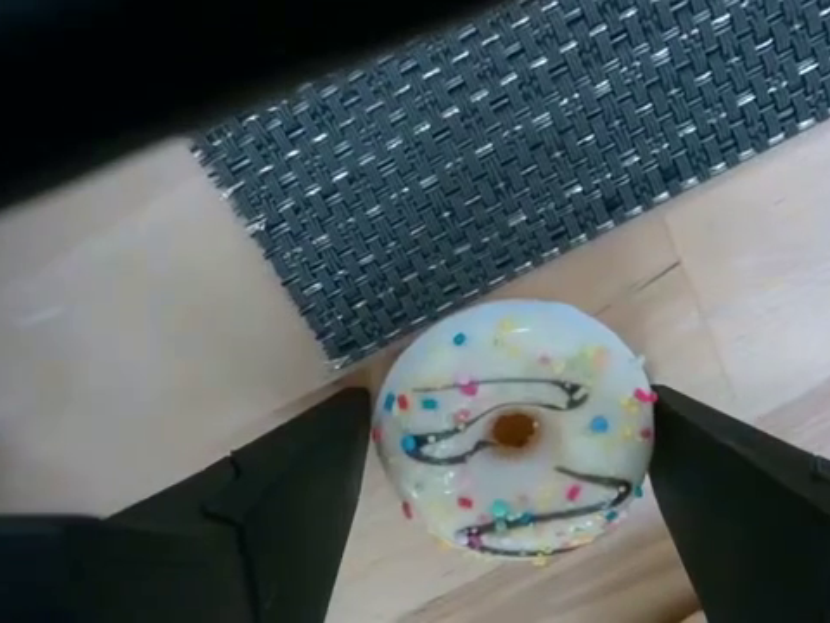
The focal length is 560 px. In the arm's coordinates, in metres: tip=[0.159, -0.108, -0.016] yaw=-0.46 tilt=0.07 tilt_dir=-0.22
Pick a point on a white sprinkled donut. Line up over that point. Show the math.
White sprinkled donut: pixel (516, 452)
Where the gripper would land: (506, 414)
Error right in the image ~ -0.002 m
Error up in the image ~ 0.004 m
Image right, in the arm's axes = (cos(yaw), sin(yaw)) = (cos(-0.46), sin(-0.46)) = (0.896, -0.444)
Image up, in the arm's axes = (-sin(yaw), cos(yaw)) = (0.444, 0.896)
Move = error right * image right + error up * image up = -0.002 * (0.896, -0.444) + 0.004 * (0.444, 0.896) = (0.000, 0.004) m
Goal = tip + move = (0.159, -0.108) + (0.000, 0.004) = (0.159, -0.104) m
Distance to move = sqrt(0.000**2 + 0.004**2) = 0.004 m
Already lined up (within 0.02 m)? 0.004 < 0.02, so yes
